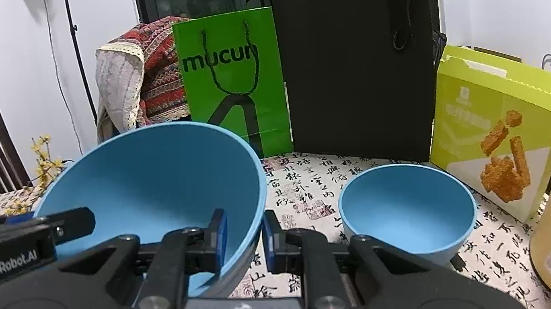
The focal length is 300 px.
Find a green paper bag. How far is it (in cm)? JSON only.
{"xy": [231, 81], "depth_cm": 51.1}
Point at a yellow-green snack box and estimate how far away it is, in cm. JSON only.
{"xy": [492, 133], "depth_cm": 30.3}
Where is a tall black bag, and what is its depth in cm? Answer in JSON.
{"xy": [355, 57], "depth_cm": 44.6}
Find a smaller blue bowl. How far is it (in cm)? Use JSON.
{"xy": [408, 209], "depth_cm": 32.9}
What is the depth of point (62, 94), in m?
1.661
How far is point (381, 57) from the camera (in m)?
0.424
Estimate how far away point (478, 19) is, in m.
1.902
